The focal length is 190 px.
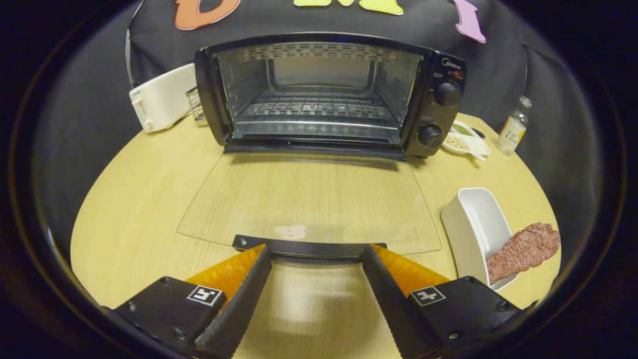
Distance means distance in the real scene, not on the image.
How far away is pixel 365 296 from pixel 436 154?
0.305 meters

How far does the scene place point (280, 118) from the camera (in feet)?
0.954

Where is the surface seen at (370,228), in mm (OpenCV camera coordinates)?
(57, 62, 199)

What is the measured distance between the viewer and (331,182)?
254 millimetres

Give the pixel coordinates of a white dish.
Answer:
[477, 225]

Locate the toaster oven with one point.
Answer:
(329, 95)

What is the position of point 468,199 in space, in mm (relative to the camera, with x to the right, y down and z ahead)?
(199, 33, 193)

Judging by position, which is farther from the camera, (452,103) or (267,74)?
(267,74)

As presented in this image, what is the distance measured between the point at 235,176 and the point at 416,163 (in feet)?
0.945

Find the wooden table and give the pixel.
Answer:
(132, 219)

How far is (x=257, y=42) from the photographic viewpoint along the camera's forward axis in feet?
0.486

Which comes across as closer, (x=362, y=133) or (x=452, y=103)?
(x=452, y=103)

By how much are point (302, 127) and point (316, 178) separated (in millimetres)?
92

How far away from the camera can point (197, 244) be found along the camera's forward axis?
170 mm

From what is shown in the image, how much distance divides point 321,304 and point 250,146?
249mm

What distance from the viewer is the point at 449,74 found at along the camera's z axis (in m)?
0.153

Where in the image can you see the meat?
[524, 249]

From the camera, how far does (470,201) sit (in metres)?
0.193

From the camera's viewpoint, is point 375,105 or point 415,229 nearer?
point 415,229

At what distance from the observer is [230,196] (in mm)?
229

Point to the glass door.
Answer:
[308, 202]

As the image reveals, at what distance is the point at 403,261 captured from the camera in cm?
11.0
